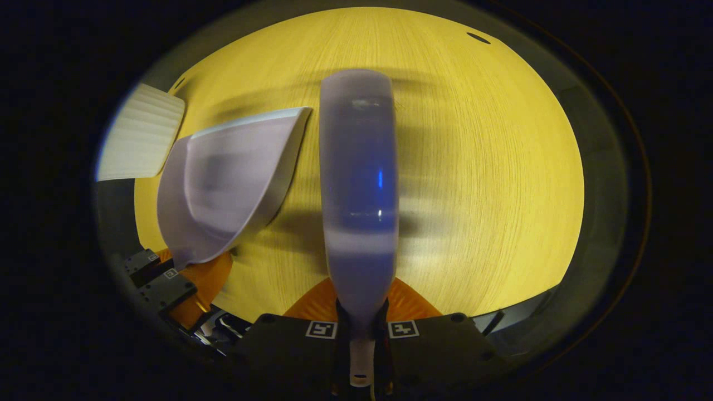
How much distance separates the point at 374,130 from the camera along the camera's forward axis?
7.4cm

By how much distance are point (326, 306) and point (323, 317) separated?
0.011 metres

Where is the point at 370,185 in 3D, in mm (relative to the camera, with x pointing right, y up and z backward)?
(7, 15, -79)

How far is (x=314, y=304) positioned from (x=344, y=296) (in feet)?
0.065

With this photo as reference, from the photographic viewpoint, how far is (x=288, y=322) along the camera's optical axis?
0.201 ft

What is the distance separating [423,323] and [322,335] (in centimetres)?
4.9

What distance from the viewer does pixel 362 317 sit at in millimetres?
85

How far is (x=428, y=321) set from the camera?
0.060 m

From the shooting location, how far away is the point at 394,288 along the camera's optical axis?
0.103 metres

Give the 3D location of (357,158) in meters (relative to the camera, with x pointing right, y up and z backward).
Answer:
(0.000, 0.030, -0.076)

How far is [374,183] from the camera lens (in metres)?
0.079

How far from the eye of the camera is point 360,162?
76 millimetres

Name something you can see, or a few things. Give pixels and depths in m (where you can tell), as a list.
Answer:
- desktop (484, 166)
- dustpan (228, 184)
- broom (360, 184): 0.079 m
- bin (138, 140)

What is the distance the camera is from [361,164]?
0.251 feet
